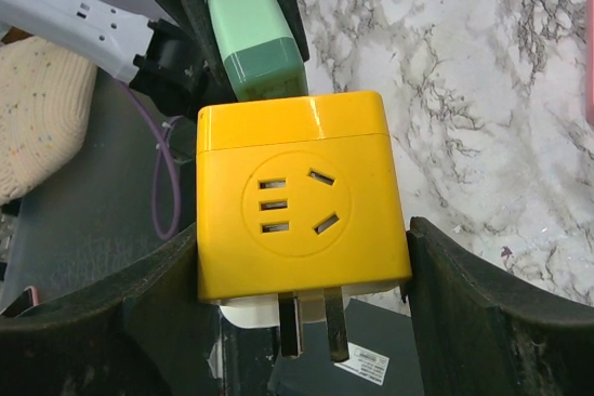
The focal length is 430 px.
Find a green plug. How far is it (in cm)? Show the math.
Location: (261, 56)
Opposite edges: (220, 55), (290, 32)
Size in the image = sqrt((290 - 220)**2 + (55 - 32)**2) = 74 px
Physical size ~ 2.6 cm
Distance = focal length * physical size / size in the image = 430 * 2.6 / 74 = 15.1 cm
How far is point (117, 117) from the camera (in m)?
0.709
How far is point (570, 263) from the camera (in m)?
0.331
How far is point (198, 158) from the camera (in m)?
0.124
